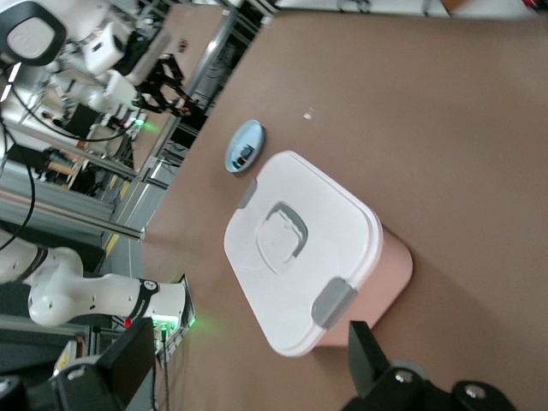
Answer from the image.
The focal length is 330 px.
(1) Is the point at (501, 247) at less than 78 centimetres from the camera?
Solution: yes
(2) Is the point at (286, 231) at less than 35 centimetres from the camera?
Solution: no
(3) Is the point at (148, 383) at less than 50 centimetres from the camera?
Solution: no
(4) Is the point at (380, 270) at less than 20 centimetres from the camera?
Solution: no
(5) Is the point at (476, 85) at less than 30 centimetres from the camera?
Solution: no
